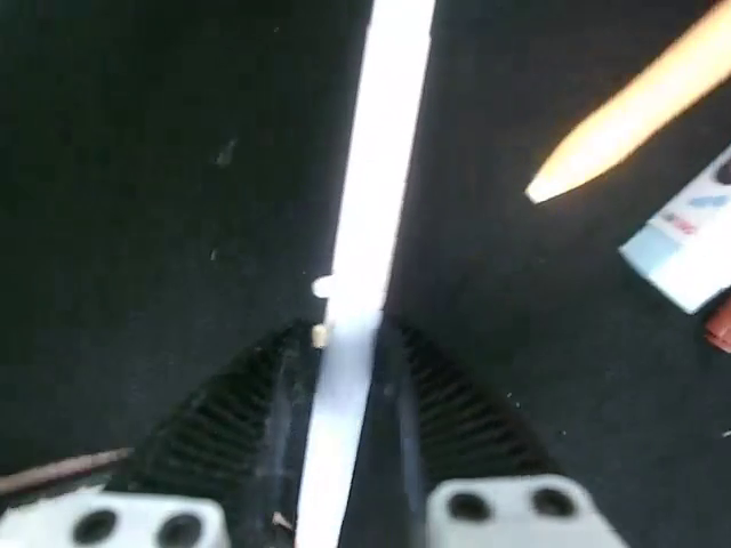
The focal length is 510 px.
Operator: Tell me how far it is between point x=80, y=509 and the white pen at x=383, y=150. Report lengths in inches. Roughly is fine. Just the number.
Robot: 3
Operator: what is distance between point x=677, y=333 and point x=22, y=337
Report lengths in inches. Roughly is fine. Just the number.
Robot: 7
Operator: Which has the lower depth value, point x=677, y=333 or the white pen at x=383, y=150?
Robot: white pen at x=383, y=150
